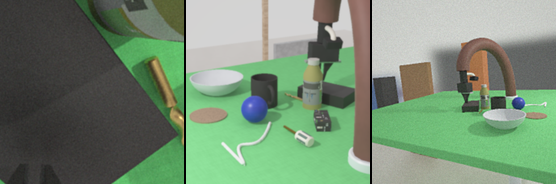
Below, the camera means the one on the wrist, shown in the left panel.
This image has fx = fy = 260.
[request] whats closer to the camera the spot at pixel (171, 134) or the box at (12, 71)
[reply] The box at (12, 71).
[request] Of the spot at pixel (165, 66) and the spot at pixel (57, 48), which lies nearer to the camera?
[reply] The spot at pixel (57, 48).
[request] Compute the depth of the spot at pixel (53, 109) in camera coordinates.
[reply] Approximately 5.1 in.
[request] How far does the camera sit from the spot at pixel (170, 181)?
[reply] Approximately 7.8 in.
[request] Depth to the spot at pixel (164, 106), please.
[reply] Approximately 7.0 in.
